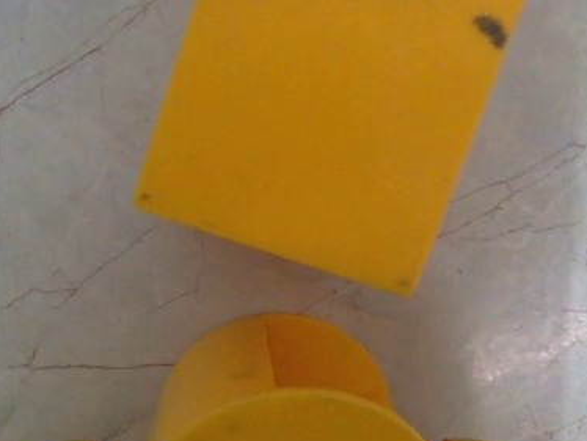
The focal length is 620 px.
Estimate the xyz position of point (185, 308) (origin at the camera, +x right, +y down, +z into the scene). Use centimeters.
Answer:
(-1.7, 1.4, 9.6)

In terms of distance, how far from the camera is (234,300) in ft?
0.316

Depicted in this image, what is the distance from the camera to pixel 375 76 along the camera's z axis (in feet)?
0.207

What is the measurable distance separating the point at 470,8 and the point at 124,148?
5.3cm

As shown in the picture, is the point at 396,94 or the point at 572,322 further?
the point at 572,322

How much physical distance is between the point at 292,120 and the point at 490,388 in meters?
0.064

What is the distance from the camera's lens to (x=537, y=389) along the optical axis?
10.4 centimetres

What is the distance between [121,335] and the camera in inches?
3.75

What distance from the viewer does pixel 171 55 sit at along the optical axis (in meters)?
0.091

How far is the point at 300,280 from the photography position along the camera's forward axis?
0.319 feet

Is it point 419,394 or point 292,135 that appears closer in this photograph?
point 292,135

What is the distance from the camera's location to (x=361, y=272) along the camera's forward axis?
0.217 feet

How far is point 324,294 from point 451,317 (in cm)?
2.1

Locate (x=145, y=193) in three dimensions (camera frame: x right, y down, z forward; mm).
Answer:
(-15, -3, 63)

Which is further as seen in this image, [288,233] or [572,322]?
[572,322]

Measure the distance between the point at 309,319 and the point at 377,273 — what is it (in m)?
0.033

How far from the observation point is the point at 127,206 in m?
0.093

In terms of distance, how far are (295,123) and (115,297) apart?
47 mm

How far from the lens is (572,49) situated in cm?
9.7

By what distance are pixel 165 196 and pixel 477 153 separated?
55mm

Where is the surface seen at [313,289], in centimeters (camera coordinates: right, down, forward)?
(0.3, 1.1, 9.8)
